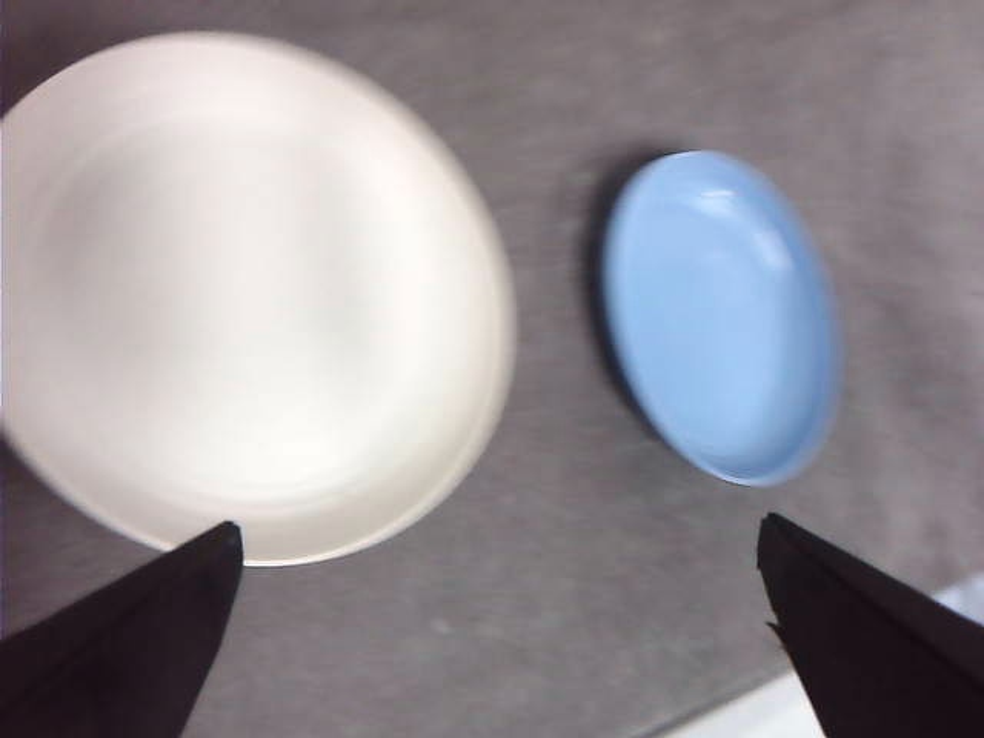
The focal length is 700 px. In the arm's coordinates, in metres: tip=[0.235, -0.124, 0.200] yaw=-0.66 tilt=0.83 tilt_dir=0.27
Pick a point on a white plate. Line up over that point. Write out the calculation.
White plate: pixel (257, 295)
Spot straight below the gripper: (262, 553)
Offset right in the picture: about -0.008 m
Offset up in the picture: about 0.102 m
Picture right, in the arm's axes = (cos(yaw), sin(yaw)) = (cos(-0.66), sin(-0.66)) = (0.790, -0.613)
Picture up, in the arm's axes = (-sin(yaw), cos(yaw)) = (0.613, 0.790)
Move = offset right * picture right + offset up * picture up = -0.008 * (0.790, -0.613) + 0.102 * (0.613, 0.790) = (0.056, 0.085) m
New position = tip + move = (0.235, -0.124) + (0.056, 0.085) = (0.291, -0.039) m
Distance to move = sqrt(0.056^2 + 0.085^2) = 0.102 m
Already lined up (within 0.02 m)? 0.102 >= 0.02, so no
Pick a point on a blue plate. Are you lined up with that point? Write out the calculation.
Blue plate: pixel (718, 303)
Spot straight below the gripper: (262, 553)
Offset right in the picture: about 0.268 m
Offset up in the picture: about 0.154 m
Picture right, in the arm's axes = (cos(yaw), sin(yaw)) = (cos(-0.66), sin(-0.66)) = (0.790, -0.613)
Picture up, in the arm's axes = (-sin(yaw), cos(yaw)) = (0.613, 0.790)
Move = offset right * picture right + offset up * picture up = 0.268 * (0.790, -0.613) + 0.154 * (0.613, 0.790) = (0.306, -0.043) m
New position = tip + move = (0.235, -0.124) + (0.306, -0.043) = (0.541, -0.167) m
Distance to move = sqrt(0.306^2 + (-0.043)^2) = 0.309 m
Lined up (within 0.02 m)? 0.309 >= 0.02, so no
